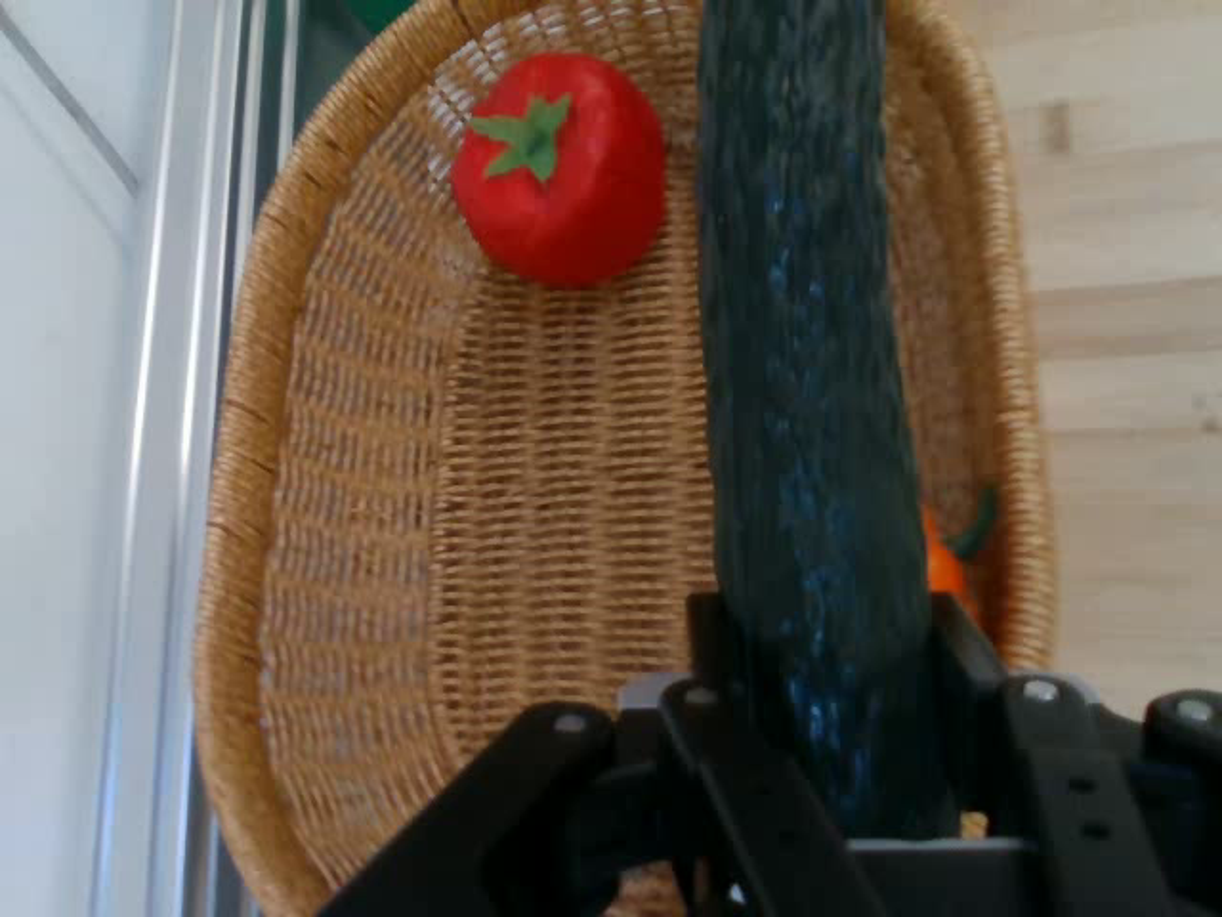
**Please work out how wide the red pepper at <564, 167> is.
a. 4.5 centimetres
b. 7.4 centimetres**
b

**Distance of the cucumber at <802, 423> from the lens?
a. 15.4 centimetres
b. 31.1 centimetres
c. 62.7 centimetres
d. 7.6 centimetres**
a

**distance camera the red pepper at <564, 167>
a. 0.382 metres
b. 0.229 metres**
a

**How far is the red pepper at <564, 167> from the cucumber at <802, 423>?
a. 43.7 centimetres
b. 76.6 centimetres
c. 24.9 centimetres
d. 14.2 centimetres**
c

